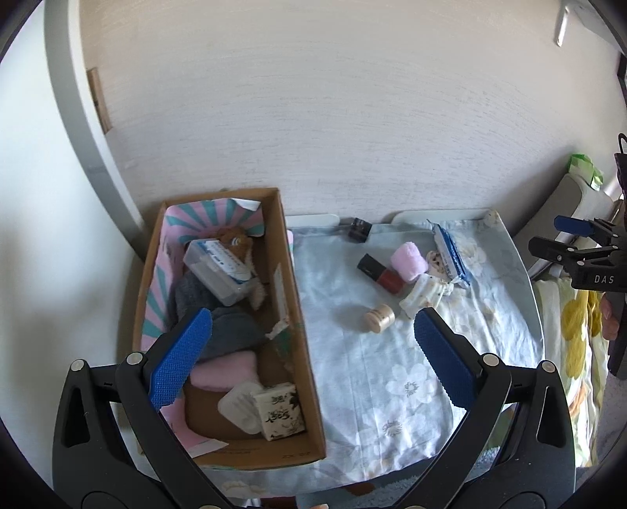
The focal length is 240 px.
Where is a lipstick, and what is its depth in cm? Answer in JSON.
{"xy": [384, 276], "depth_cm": 36.7}
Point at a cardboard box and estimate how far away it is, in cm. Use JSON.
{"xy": [286, 455], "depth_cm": 17.6}
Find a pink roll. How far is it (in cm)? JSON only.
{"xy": [408, 262], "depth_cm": 35.7}
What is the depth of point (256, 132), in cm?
26.7
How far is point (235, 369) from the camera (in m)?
0.259
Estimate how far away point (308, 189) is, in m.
0.363
